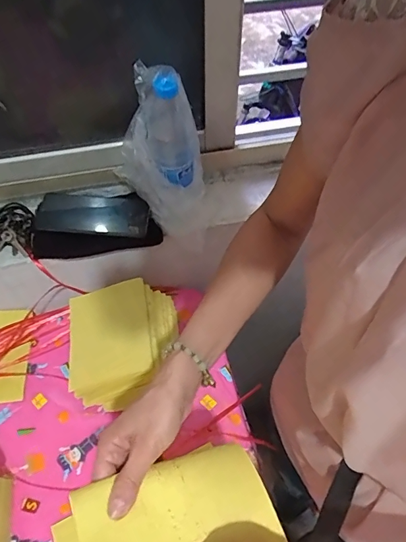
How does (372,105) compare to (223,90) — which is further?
(223,90)

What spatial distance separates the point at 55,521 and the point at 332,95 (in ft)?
1.935

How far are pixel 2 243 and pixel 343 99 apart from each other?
544 mm

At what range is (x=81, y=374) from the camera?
0.562 m

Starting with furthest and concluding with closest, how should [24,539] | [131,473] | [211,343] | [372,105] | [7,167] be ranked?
[7,167] → [24,539] → [211,343] → [131,473] → [372,105]

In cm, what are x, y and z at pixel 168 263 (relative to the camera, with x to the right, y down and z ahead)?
(-5.7, -1.3, 70.8)

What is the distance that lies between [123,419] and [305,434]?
0.209m

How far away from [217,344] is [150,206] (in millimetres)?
307

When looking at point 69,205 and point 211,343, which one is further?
point 69,205

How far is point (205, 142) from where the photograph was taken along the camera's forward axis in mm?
673

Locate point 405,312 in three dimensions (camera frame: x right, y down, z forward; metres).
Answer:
(0.110, 0.023, 0.232)

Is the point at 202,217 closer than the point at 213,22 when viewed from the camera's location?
No

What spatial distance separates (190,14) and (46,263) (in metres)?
0.408

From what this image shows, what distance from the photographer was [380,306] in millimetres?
265

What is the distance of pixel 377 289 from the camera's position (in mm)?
263

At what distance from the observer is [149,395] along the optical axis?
0.380 meters

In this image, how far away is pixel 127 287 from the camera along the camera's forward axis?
638 millimetres

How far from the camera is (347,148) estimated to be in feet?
0.941

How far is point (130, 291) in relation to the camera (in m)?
0.636

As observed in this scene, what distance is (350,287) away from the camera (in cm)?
27.7

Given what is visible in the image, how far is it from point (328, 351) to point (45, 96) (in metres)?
0.976

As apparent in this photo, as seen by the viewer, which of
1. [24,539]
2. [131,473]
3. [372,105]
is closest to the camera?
[372,105]

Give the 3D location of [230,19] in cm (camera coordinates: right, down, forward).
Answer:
(3.5, -32.6, 55.3)
